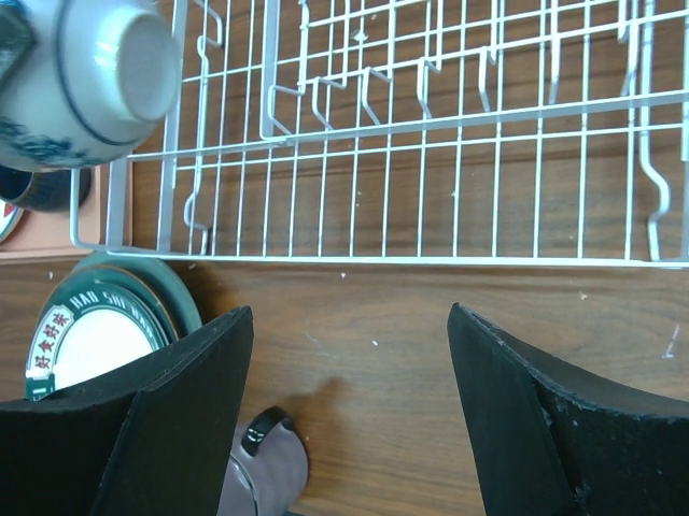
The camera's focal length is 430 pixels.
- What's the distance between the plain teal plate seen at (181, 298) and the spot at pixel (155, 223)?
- Approximately 119mm.
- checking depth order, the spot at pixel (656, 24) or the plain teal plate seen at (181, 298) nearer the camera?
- The spot at pixel (656, 24).
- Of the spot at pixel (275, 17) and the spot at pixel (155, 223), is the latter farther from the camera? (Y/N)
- Y.
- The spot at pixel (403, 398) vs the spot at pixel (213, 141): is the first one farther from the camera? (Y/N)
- N.
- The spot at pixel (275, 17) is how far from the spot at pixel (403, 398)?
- Approximately 359mm.
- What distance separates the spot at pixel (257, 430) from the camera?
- Approximately 316mm.
